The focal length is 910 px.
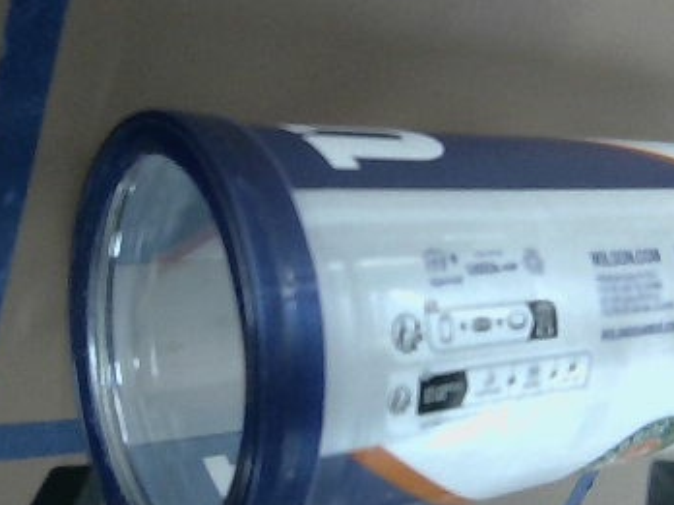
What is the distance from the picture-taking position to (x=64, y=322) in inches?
7.33

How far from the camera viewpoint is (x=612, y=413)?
0.17m

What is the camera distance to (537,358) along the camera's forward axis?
152 mm

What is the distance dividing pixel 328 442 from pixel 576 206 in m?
0.07

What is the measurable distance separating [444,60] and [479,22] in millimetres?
12

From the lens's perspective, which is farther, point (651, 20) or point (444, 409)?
point (651, 20)

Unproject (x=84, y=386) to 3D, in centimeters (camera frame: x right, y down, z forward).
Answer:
(-5.1, 2.7, 18.0)

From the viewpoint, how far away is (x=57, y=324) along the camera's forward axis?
7.31 inches

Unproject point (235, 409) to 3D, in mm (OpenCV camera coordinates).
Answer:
(-20, 32, 182)

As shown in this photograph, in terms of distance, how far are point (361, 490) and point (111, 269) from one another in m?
0.07

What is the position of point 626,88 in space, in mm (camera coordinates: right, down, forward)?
(77, -44, 244)

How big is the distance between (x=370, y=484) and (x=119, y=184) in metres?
0.07

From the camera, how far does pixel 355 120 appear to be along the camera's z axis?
201 millimetres

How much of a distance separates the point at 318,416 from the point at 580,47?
0.453 feet

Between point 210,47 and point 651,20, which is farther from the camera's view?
point 651,20

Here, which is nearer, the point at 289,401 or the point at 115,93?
the point at 289,401

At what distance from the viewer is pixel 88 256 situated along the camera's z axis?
0.17m

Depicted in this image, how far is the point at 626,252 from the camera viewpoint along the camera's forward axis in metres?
0.17

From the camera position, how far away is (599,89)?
23.8 cm

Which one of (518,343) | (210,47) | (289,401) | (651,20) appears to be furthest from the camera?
(651,20)

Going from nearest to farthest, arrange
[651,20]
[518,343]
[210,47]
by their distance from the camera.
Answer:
[518,343], [210,47], [651,20]

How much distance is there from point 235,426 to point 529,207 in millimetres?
72

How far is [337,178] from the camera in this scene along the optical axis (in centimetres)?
14.1
